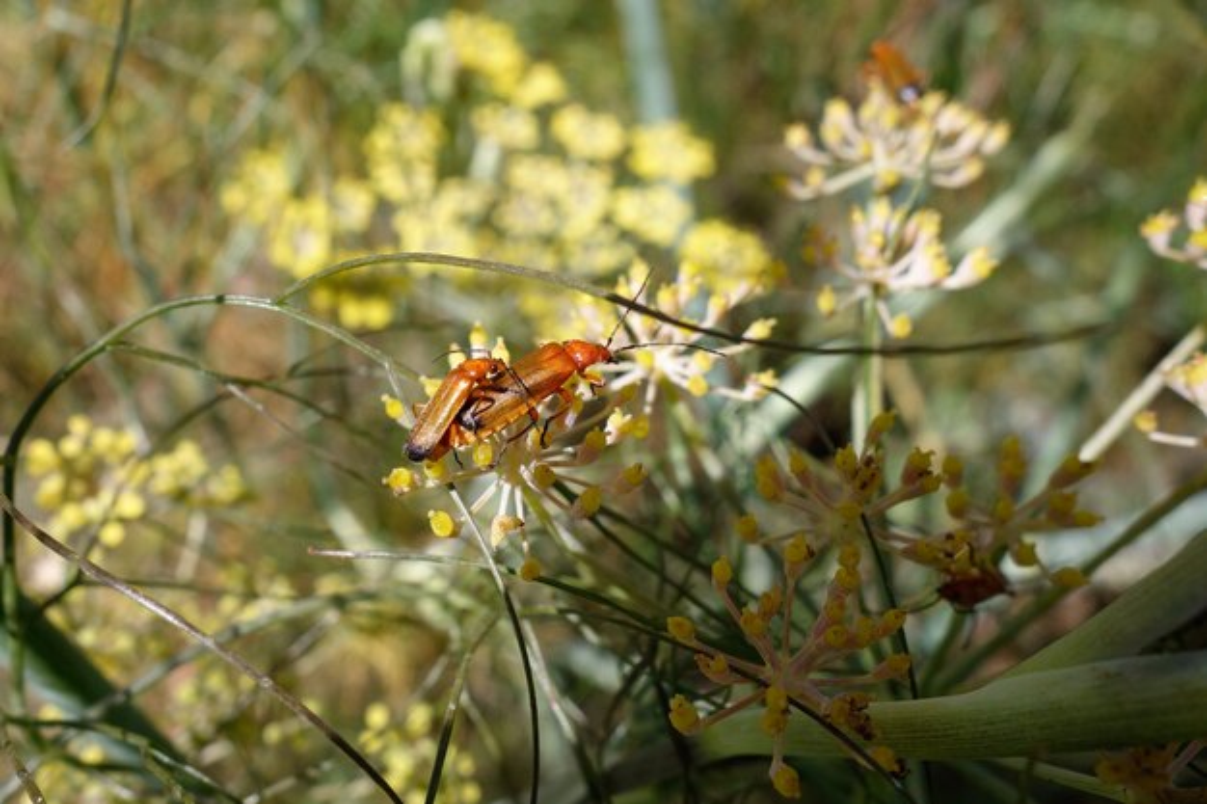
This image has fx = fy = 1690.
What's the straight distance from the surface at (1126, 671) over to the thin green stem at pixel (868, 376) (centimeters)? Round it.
Estimated: 3 centimeters.
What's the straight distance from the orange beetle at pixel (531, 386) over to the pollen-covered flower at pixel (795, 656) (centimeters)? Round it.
Estimated: 2 centimeters.
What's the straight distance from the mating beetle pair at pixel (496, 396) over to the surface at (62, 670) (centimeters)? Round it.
Estimated: 4 centimeters.
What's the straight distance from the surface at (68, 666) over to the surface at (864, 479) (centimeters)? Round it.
Estimated: 5 centimeters.
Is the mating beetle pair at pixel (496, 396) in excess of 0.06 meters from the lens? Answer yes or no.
Yes.
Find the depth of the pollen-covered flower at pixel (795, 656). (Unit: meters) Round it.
The pollen-covered flower at pixel (795, 656) sits about 0.09 meters away.
